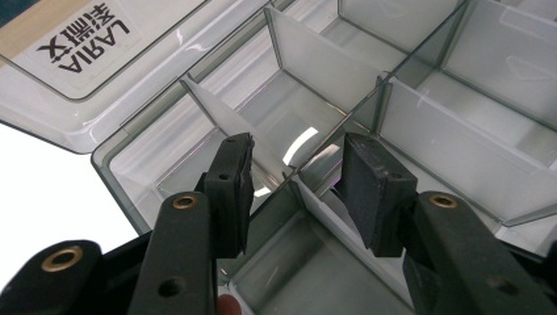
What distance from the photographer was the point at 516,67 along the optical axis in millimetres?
115

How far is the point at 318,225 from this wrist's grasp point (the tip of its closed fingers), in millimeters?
31

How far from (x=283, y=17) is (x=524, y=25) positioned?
89mm

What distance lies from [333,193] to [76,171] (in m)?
0.145

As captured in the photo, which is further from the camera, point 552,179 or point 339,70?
point 339,70

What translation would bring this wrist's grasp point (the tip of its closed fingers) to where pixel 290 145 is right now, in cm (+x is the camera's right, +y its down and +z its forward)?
(-0.4, -0.8, 3.2)

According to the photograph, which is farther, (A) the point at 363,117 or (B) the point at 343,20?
(B) the point at 343,20

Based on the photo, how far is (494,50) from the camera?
0.116m

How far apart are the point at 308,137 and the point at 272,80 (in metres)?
0.042

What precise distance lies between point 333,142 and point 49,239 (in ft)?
0.511

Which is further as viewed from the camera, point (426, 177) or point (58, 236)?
point (58, 236)

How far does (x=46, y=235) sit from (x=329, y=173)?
5.94 inches

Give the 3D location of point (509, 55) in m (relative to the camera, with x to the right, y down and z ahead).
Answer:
(0.092, -0.041, 0.113)

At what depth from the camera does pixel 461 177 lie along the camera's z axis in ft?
0.361

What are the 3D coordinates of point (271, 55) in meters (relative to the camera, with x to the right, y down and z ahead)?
(-0.004, -0.060, 0.168)

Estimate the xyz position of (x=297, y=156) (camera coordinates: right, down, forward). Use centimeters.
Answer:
(0.9, 0.0, 14.0)

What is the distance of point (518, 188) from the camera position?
91mm

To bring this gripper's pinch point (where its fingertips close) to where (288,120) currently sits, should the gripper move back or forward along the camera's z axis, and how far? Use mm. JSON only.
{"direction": "forward", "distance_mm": 38}

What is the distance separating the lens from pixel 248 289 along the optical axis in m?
0.119

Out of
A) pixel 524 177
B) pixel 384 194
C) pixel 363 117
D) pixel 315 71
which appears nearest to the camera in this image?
pixel 384 194

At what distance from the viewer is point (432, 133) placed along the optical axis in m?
0.103

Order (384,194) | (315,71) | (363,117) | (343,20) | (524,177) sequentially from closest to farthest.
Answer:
1. (384,194)
2. (524,177)
3. (363,117)
4. (315,71)
5. (343,20)

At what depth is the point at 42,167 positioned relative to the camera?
0.554 ft

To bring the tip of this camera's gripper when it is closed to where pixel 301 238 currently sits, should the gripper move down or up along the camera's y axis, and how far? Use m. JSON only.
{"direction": "down", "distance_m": 0.033}

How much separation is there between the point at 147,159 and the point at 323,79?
0.100 m

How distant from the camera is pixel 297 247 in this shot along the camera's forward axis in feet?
0.401

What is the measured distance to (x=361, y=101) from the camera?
0.325 feet
